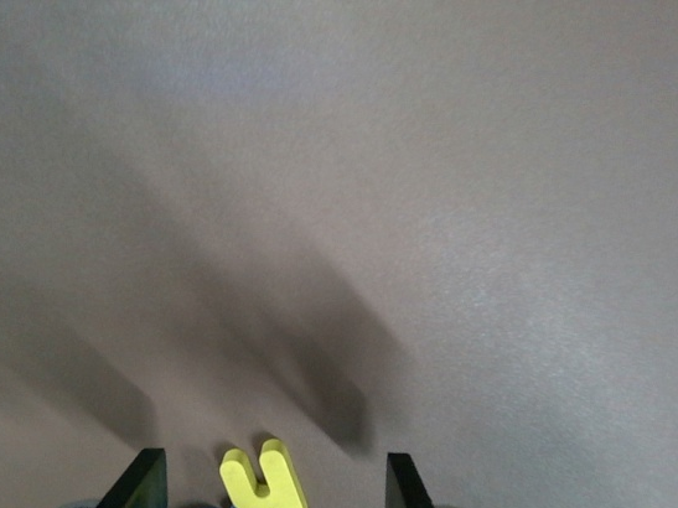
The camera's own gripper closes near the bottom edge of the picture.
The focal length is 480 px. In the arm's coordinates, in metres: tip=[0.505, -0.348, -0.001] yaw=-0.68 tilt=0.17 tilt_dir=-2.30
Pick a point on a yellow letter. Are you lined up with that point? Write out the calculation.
Yellow letter: at (254, 498)
Going straight down, the gripper lands at: (276, 484)
Gap right in the image ≈ -0.007 m
Gap up in the image ≈ -0.004 m
Image right, in the arm's axes = (cos(yaw), sin(yaw)) = (cos(-0.68), sin(-0.68)) = (0.778, -0.629)
Image up, in the arm's axes = (-sin(yaw), cos(yaw)) = (0.629, 0.778)
Move = gap right × image right + gap up × image up = -0.007 × (0.778, -0.629) + (-0.004) × (0.629, 0.778) = (-0.008, 0.001) m
New position = tip + move = (0.505, -0.348) + (-0.008, 0.001) = (0.497, -0.347) m
Distance to move = √((-0.008)² + 0.001²) = 0.008 m
Lined up (within 0.02 m)? 0.008 < 0.02, so yes
